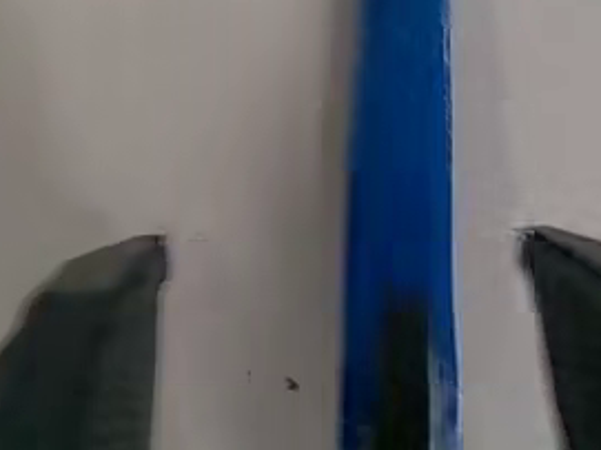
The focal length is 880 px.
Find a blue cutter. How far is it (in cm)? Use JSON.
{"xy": [404, 162], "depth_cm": 12.6}
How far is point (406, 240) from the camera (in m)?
0.121
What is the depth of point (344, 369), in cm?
11.6
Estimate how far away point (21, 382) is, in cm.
6.9
